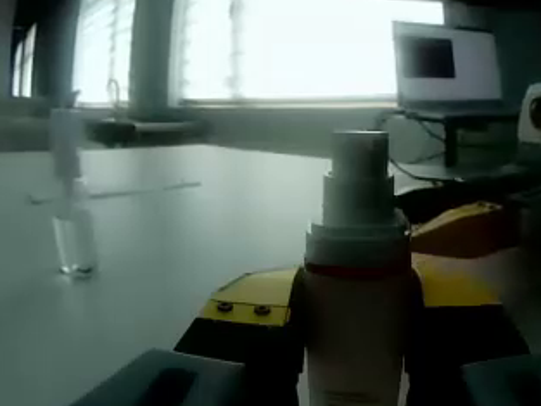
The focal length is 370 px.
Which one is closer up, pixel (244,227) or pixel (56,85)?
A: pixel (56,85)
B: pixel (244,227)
B: pixel (244,227)

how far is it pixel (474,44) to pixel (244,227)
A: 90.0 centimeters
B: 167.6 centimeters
A: 90.0 centimeters

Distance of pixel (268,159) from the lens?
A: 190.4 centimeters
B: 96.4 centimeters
B: 96.4 centimeters

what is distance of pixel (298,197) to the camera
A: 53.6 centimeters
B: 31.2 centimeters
A: 53.6 centimeters

